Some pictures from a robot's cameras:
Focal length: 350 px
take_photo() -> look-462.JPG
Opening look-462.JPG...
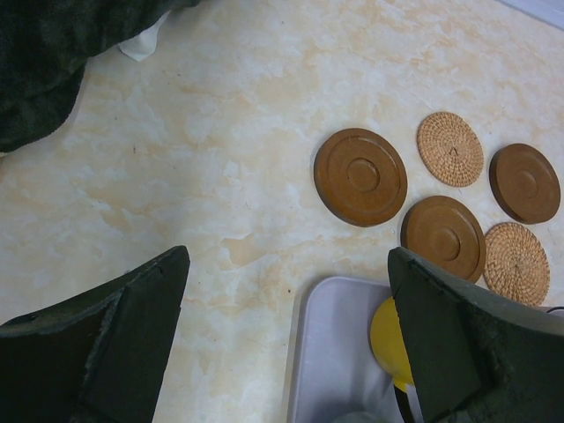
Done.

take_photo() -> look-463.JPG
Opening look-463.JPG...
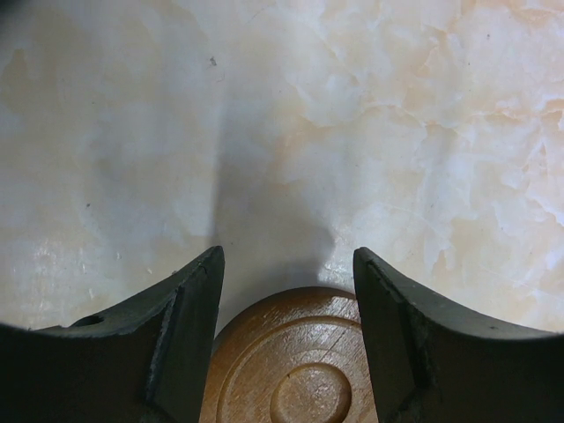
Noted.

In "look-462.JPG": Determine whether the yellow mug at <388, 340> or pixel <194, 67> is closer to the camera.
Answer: Comparing the yellow mug at <388, 340> with pixel <194, 67>, the nearer to the camera is the yellow mug at <388, 340>.
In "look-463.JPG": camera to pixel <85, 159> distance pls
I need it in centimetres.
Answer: The distance between the lens and pixel <85, 159> is 13.6 centimeters.
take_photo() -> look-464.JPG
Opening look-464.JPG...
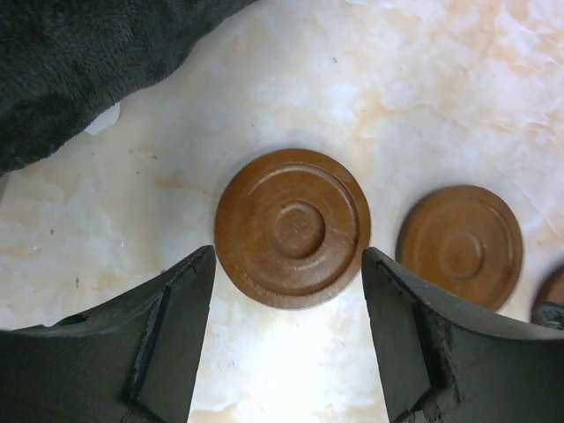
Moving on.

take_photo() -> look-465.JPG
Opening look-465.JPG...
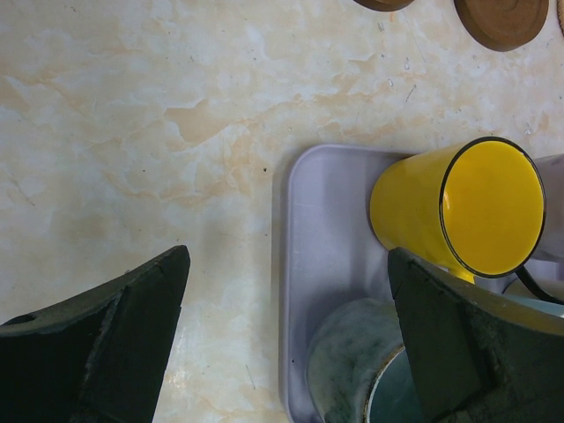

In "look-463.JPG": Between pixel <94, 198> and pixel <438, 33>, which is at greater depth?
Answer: Between pixel <94, 198> and pixel <438, 33>, the object deeper in the scene is pixel <438, 33>.
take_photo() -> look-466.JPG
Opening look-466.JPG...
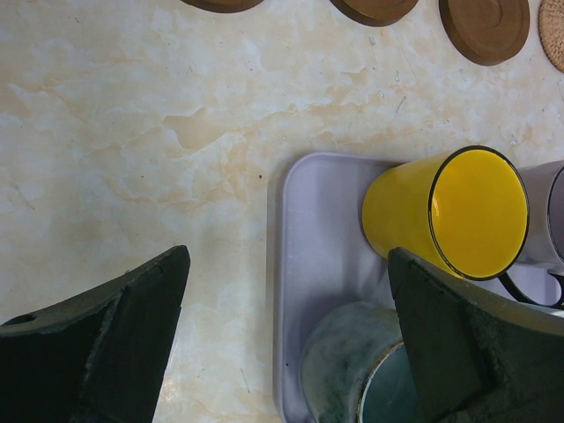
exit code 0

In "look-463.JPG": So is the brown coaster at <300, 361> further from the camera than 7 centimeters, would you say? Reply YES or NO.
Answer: YES
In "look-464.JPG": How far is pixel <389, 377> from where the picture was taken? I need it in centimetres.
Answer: From the lens, pixel <389, 377> is about 10.8 centimeters away.
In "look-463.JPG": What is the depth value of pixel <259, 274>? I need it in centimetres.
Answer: The distance from the camera to pixel <259, 274> is 15.7 centimeters.
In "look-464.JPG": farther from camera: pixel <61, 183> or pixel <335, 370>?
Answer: Of pixel <61, 183> and pixel <335, 370>, the one with the larger depth is pixel <335, 370>.
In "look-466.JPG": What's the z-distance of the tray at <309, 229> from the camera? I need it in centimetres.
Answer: The camera sees the tray at <309, 229> at a depth of 27.1 centimeters.
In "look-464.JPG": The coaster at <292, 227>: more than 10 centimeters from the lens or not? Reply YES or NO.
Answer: YES
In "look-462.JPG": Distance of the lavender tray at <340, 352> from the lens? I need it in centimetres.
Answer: From where the picture was taken, the lavender tray at <340, 352> is about 32.2 centimeters away.
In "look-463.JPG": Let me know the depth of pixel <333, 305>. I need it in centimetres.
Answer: Measured from the camera, pixel <333, 305> is 15.9 centimeters away.
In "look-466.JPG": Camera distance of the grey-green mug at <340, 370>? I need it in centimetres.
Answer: Seen from the camera, the grey-green mug at <340, 370> lies at a depth of 20.1 centimeters.
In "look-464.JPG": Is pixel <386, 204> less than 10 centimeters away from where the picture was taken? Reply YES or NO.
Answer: NO
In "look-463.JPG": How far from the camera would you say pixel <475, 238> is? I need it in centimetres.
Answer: The depth of pixel <475, 238> is 18.2 centimeters.
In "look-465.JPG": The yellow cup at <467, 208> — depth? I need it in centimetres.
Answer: From the lens, the yellow cup at <467, 208> is about 27.5 centimeters away.
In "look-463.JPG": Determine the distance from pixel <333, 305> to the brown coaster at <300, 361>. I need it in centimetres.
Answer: The distance from pixel <333, 305> to the brown coaster at <300, 361> is 3.0 centimeters.
